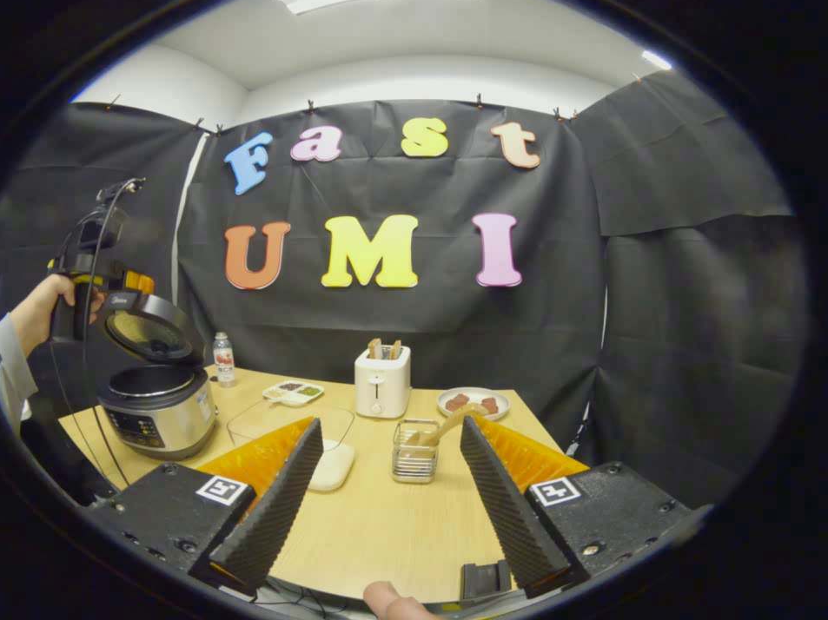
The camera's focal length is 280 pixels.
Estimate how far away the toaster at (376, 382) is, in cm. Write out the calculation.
Actual size ≈ 13.2 cm
Edge pixels: (354, 382), (409, 382)
Size in the image = 409 − 354 = 55 px
Distance = focal length × actual size ÷ size in the image = 280 × 13.2 ÷ 55 = 67.2 cm
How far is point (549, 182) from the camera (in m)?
0.84
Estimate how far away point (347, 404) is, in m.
0.73
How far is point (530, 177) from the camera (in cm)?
86.8
